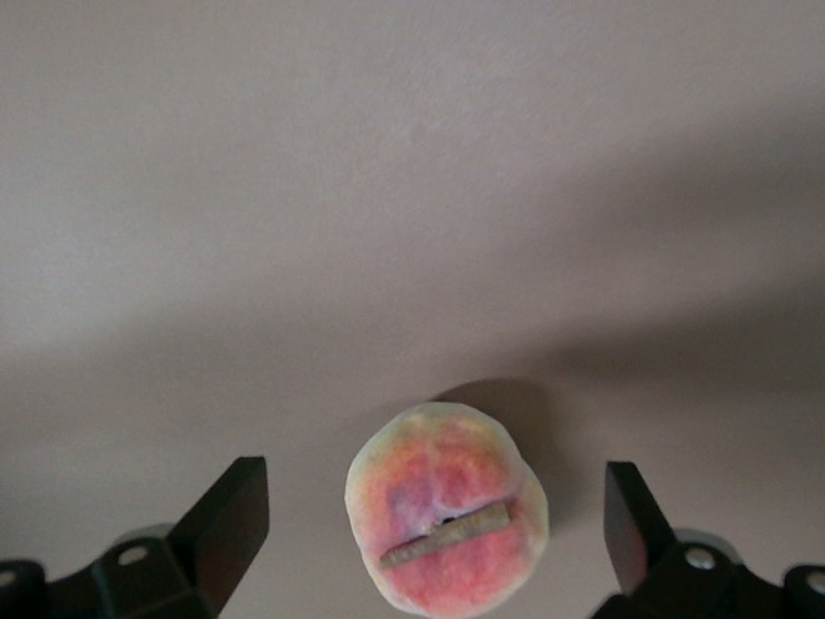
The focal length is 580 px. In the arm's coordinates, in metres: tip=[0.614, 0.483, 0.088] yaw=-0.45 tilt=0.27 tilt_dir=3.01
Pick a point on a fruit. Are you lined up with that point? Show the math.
Fruit: pixel (442, 477)
Spot straight below the gripper: (504, 362)
Error right in the picture ≈ -0.009 m
Error up in the picture ≈ -0.020 m
Picture right, in the arm's axes = (cos(yaw), sin(yaw)) = (cos(-0.45), sin(-0.45)) = (0.900, -0.435)
Picture up, in the arm's axes = (-sin(yaw), cos(yaw)) = (0.435, 0.900)
Move = error right · picture right + error up · picture up = -0.009 · (0.900, -0.435) + (-0.020) · (0.435, 0.900) = (-0.017, -0.014) m
New position = tip + move = (0.614, 0.483) + (-0.017, -0.014) = (0.597, 0.469) m
Distance to move = √((-0.017)² + (-0.014)²) = 0.022 m
Lined up (within 0.02 m)? 0.022 ≥ 0.02, so no
